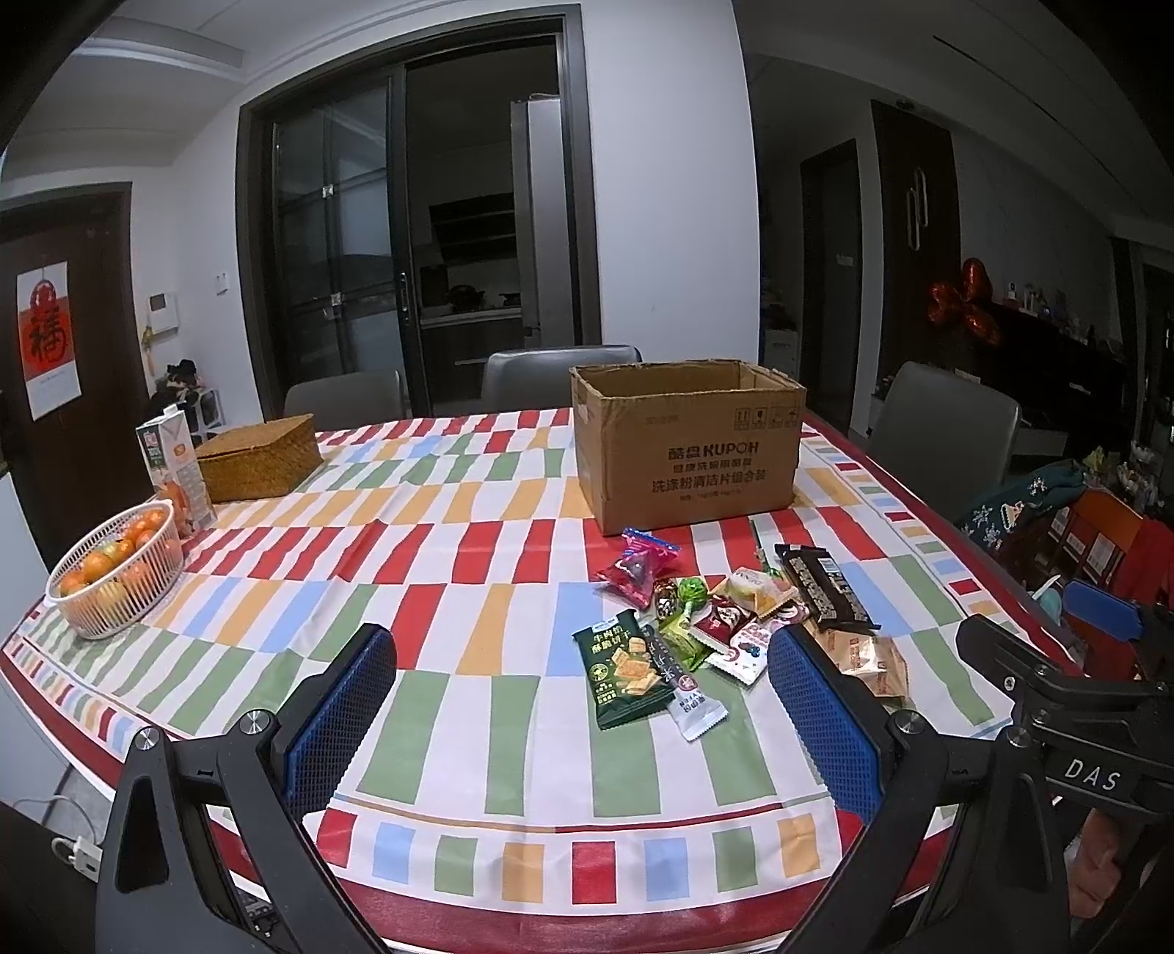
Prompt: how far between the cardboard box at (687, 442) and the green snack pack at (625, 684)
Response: 24.6 cm.

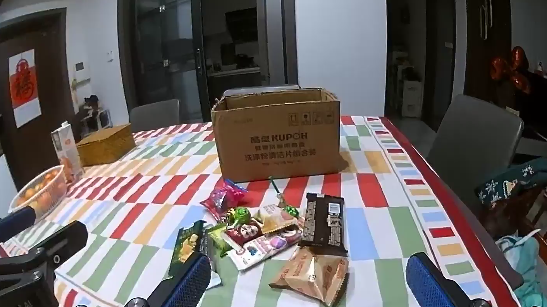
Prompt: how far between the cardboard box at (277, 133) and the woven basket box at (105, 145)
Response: 65.2 cm.

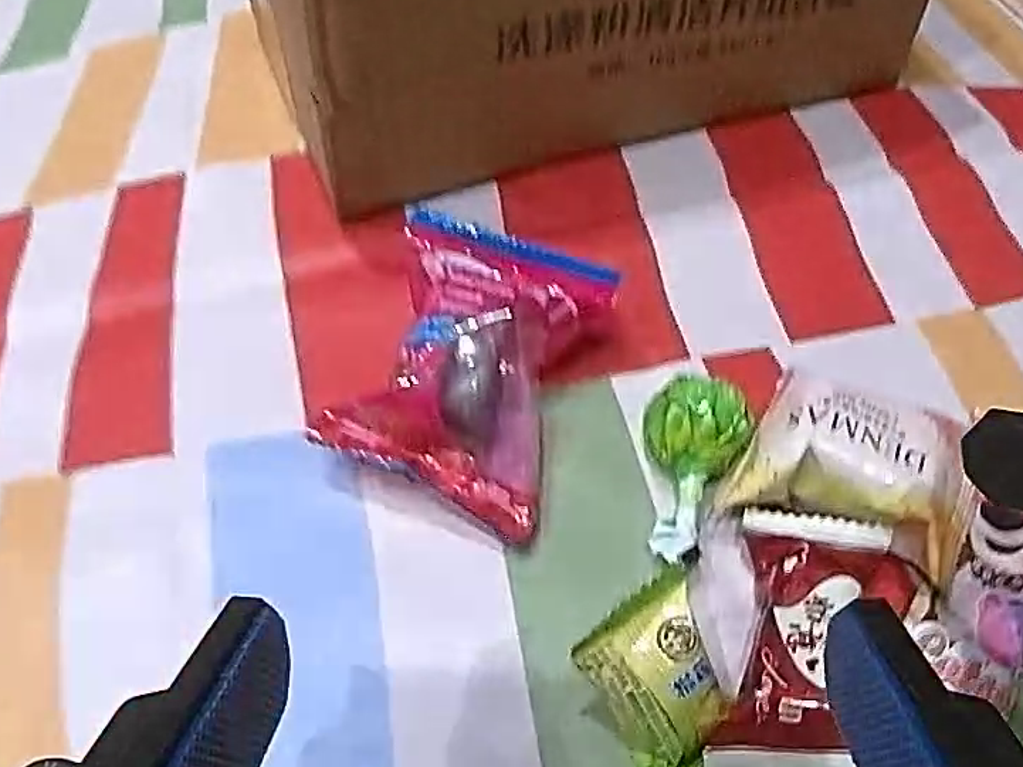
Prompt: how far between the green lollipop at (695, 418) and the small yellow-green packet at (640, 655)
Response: 5.8 cm.

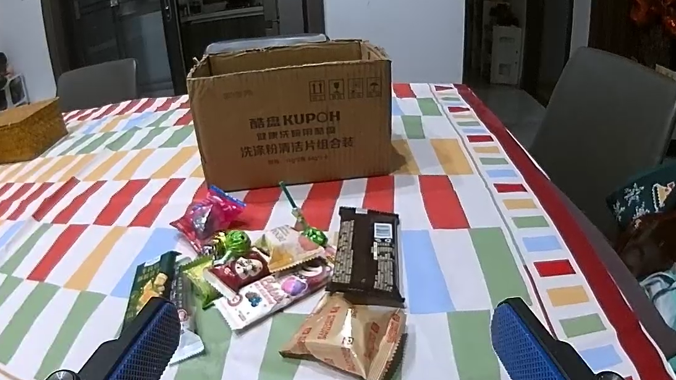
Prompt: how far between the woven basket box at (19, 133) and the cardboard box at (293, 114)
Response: 65.2 cm.

